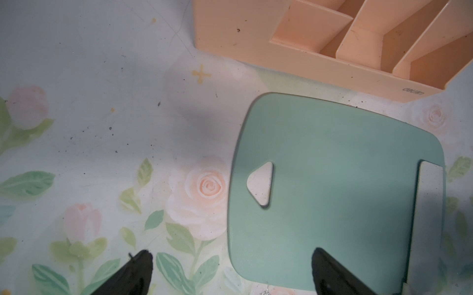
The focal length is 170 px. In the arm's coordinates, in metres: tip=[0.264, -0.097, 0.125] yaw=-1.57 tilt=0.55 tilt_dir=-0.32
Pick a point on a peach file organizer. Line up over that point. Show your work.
Peach file organizer: pixel (391, 49)
Spot straight below the gripper: (216, 198)
Offset right in the image ≈ 0.220 m
Offset up in the image ≈ 0.177 m
Image right, in the arm's axes = (cos(yaw), sin(yaw)) = (cos(-1.57), sin(-1.57)) = (0.001, -1.000)
Image up, in the arm's axes = (-sin(yaw), cos(yaw)) = (1.000, 0.001)
Move = offset right × image right + offset up × image up = 0.220 × (0.001, -1.000) + 0.177 × (1.000, 0.001) = (0.177, -0.220) m
Target = tip + move = (0.264, -0.097) + (0.177, -0.220) = (0.441, -0.317) m
Length of the move = √(0.177² + (-0.220)²) = 0.282 m
Lined up before the move (within 0.02 m)? 0.282 ≥ 0.02, so no
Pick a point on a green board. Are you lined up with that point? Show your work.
Green board: pixel (345, 155)
Spot straight below the gripper: (216, 198)
Offset right in the image ≈ 0.188 m
Offset up in the image ≈ 0.051 m
Image right, in the arm's axes = (cos(yaw), sin(yaw)) = (cos(-1.57), sin(-1.57)) = (0.001, -1.000)
Image up, in the arm's axes = (-sin(yaw), cos(yaw)) = (1.000, 0.001)
Move = offset right × image right + offset up × image up = 0.188 × (0.001, -1.000) + 0.051 × (1.000, 0.001) = (0.051, -0.188) m
Target = tip + move = (0.264, -0.097) + (0.051, -0.188) = (0.315, -0.285) m
Length of the move = √(0.051² + (-0.188)²) = 0.195 m
Lined up (within 0.02 m)? 0.195 ≥ 0.02, so no
